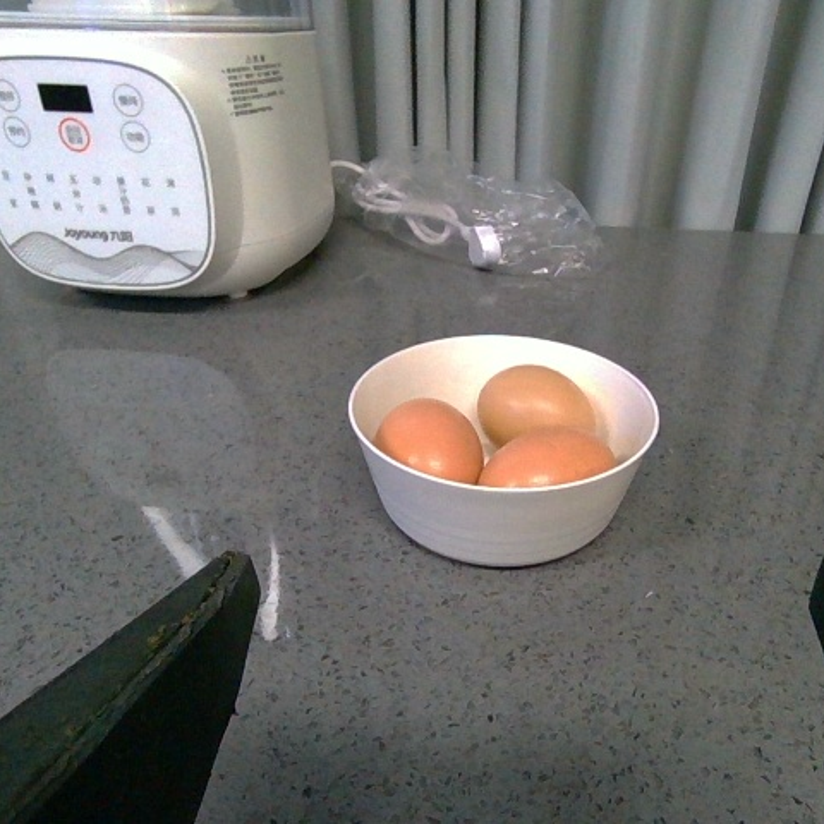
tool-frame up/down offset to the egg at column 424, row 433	6.3 cm down
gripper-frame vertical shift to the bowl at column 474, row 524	7.7 cm down
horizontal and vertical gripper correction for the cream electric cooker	19.1 cm to the left, 1.7 cm up
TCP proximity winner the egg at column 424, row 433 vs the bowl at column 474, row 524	The bowl
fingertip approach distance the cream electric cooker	33.9 cm
